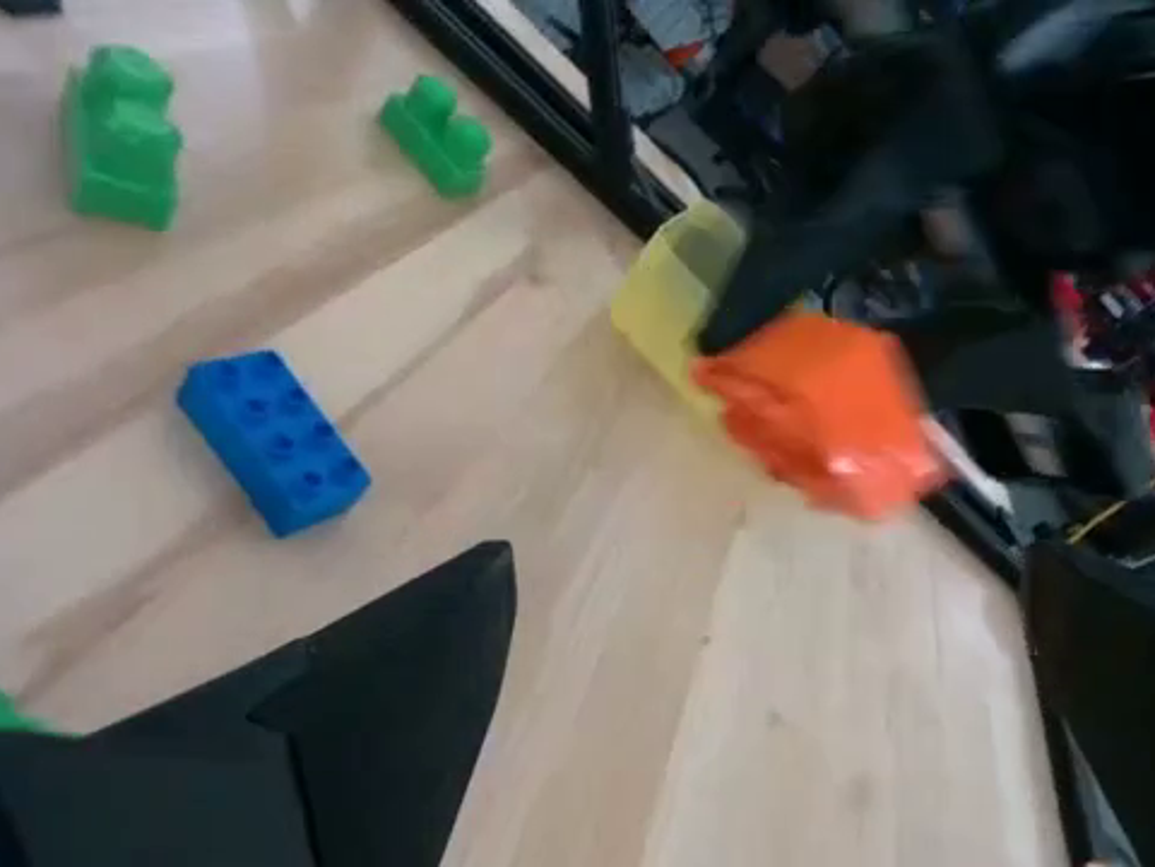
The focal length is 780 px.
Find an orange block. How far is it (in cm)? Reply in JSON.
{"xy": [828, 415], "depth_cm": 14.4}
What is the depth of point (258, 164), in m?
0.364
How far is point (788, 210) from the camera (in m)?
0.181
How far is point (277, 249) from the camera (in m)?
0.340
